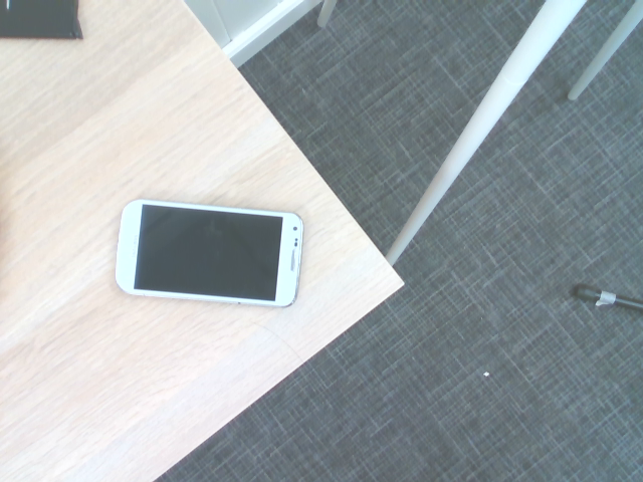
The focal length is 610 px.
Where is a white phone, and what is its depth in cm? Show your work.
Location: (209, 251)
Edge pixels: (118, 245), (300, 262)
Span in pixels = sqrt((300 - 118)^2 + (262 - 245)^2) = 183 px
Physical span: about 13.1 cm
Distance = focal length * physical span / span in pixels = 610 * 13.1 / 183 = 43.7 cm
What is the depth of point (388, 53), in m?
1.20
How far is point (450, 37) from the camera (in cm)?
120.5
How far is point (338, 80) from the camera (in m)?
1.20
